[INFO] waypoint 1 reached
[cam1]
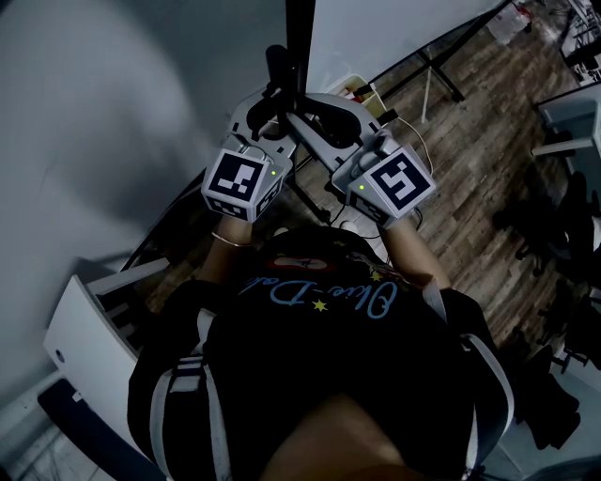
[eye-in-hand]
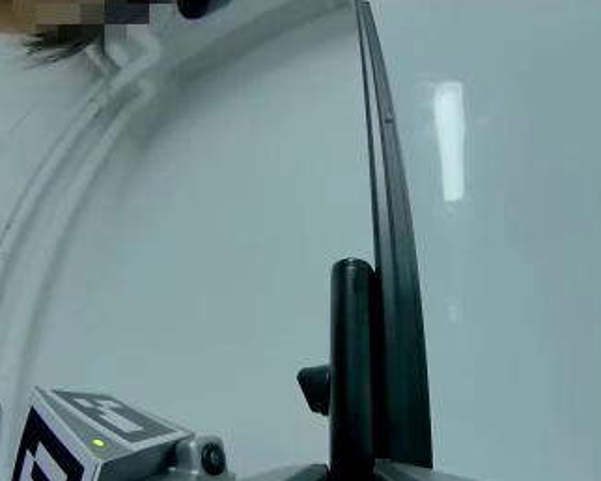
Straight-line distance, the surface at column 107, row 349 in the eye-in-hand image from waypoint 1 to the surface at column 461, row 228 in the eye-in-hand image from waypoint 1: 1182 millimetres.
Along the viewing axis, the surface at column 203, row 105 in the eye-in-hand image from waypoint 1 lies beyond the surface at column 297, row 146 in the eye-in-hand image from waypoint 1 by 645 millimetres.
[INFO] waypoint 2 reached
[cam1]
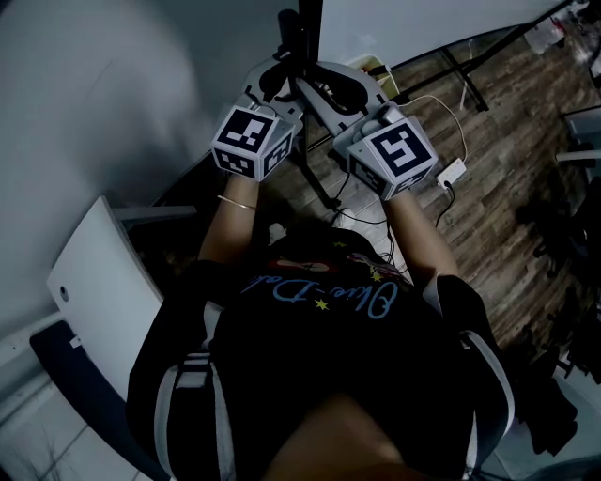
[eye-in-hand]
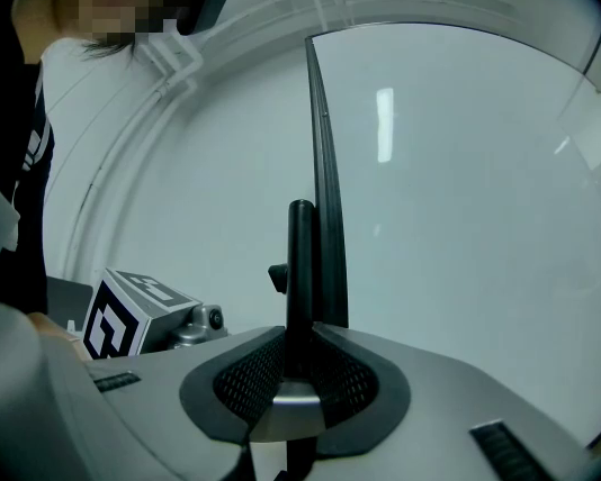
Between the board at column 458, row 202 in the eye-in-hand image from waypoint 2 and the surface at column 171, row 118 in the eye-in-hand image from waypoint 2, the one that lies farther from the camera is the surface at column 171, row 118 in the eye-in-hand image from waypoint 2.
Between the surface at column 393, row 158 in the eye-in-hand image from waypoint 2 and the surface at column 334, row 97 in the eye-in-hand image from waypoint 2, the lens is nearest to the surface at column 393, row 158 in the eye-in-hand image from waypoint 2.
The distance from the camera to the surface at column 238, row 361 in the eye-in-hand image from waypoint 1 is 629 millimetres.
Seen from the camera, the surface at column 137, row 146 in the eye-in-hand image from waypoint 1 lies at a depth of 1746 millimetres.
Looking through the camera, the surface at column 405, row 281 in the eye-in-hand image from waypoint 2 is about 441 millimetres away.
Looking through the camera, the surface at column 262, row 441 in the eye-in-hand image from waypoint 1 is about 497 millimetres away.
